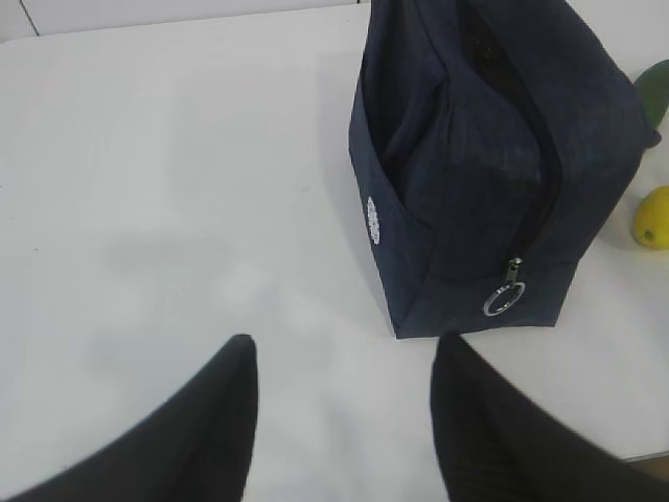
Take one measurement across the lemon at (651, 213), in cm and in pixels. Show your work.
Actual size ≈ 4.5 cm
Edge pixels: (651, 191), (651, 248)
Apparent size = 248 − 191 = 57 px
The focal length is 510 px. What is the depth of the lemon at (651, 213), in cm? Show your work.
Distance from the camera = focal length × actual size ÷ apparent size = 510 × 4.5 ÷ 57 = 40.3 cm
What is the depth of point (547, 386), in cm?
34.8
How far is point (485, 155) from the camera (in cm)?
24.6
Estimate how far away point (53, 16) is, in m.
0.576
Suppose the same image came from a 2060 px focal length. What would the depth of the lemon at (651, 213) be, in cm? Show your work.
Distance from the camera = focal length × actual size ÷ apparent size = 2060 × 4.5 ÷ 57 = 162.6 cm
